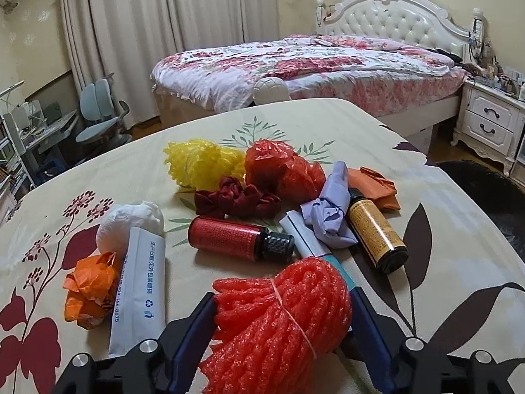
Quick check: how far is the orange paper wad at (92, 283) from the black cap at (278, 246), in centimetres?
12 centimetres

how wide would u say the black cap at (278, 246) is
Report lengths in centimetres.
2 centimetres

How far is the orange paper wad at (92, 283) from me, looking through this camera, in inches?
5 inches

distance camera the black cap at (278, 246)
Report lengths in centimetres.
16 centimetres

